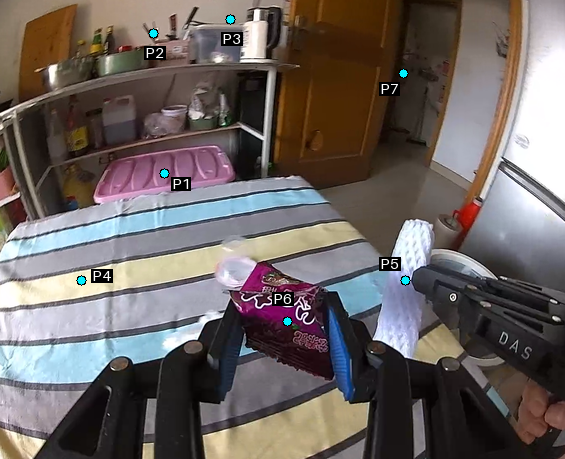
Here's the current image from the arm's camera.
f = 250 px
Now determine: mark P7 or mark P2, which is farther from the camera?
mark P7
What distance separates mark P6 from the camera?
approx. 99 millimeters
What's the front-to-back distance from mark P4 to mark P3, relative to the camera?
approx. 654 millimeters
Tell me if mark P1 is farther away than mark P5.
yes
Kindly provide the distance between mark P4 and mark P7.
approx. 3524 millimeters
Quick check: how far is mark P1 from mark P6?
approx. 919 millimeters
